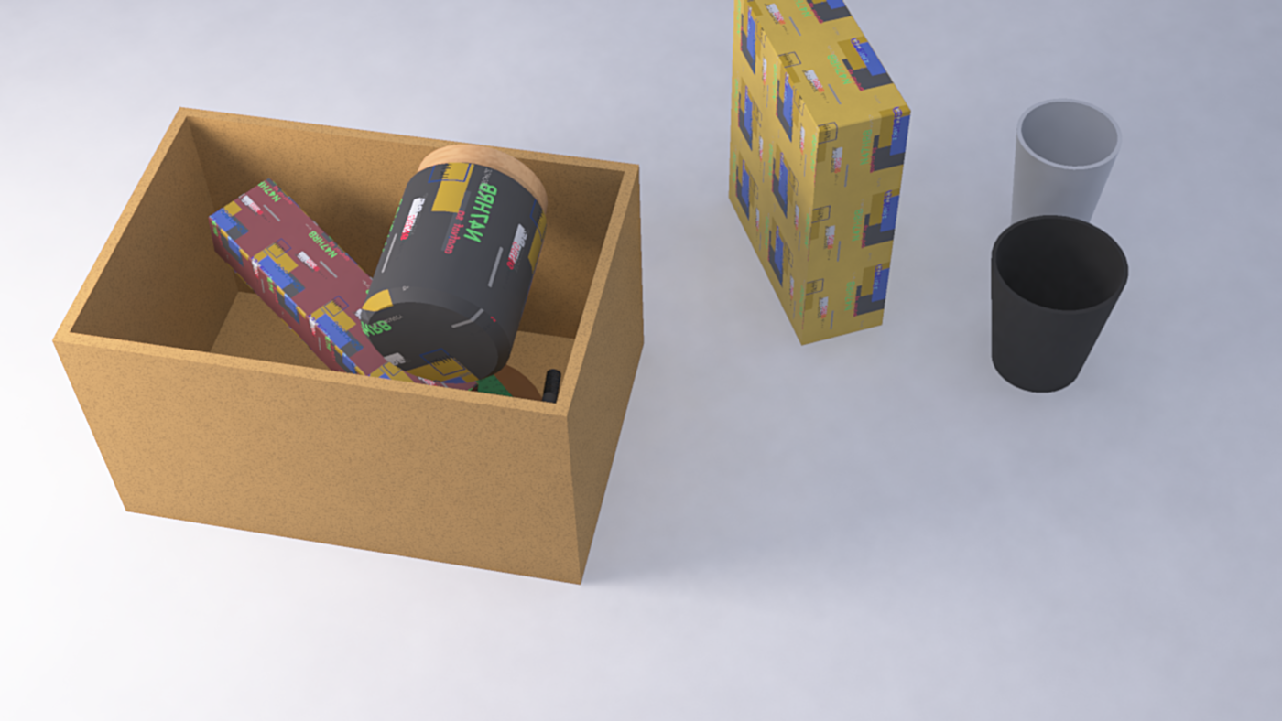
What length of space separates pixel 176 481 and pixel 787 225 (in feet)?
1.40

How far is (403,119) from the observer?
1.34m

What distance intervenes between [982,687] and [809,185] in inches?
12.72

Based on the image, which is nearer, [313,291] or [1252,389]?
[313,291]

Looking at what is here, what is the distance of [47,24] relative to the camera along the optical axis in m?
1.43

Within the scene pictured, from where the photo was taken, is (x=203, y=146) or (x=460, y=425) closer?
(x=460, y=425)

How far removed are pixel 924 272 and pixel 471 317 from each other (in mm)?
401

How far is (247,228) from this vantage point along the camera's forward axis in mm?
1069

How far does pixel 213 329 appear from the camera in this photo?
1.19 m

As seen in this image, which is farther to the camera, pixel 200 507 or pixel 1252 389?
pixel 1252 389

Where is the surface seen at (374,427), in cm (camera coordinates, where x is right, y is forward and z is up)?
(-15.1, 98.2, -3.8)

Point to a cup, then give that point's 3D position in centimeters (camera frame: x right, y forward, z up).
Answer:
(1065,145), at (29.8, 121.1, 15.1)

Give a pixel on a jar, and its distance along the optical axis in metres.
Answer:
(457,265), 0.969 metres

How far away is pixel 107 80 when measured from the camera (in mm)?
1381

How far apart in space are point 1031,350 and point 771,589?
0.23m

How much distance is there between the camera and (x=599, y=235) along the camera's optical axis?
3.634 ft

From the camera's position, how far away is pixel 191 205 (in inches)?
44.34

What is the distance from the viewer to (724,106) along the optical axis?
134.7 centimetres

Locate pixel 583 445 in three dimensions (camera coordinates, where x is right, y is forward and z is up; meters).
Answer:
(-0.033, 1.006, -0.049)
